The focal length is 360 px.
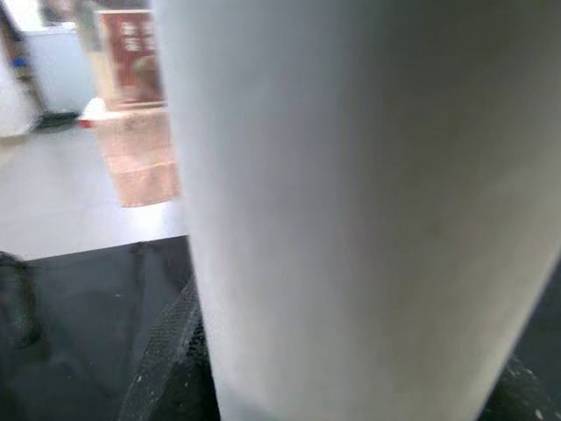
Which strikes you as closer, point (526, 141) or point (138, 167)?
point (526, 141)

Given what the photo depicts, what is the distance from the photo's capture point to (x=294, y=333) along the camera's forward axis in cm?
5.6

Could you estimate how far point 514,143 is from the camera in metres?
0.041

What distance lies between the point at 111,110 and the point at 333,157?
65.9cm

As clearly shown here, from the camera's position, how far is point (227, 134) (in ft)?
0.146

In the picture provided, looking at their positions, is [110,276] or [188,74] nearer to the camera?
[188,74]

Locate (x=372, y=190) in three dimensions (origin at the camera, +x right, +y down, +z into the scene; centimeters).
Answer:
(1.1, -0.2, 4.3)

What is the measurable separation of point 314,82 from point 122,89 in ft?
2.116

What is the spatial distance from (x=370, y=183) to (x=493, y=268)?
0.022 meters

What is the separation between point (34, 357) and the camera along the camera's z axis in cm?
24.6

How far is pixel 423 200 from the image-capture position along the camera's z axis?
4.4 centimetres

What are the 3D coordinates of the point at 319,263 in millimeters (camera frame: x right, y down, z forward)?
(5, 8, 49)

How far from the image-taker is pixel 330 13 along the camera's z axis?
0.036m

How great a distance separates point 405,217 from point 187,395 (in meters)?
0.048

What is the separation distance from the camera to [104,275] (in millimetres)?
307

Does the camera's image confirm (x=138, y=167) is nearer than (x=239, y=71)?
No

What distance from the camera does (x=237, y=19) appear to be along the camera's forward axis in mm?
38

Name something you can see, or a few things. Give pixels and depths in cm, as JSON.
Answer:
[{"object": "leg", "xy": [351, 201], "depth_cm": 4.4}]
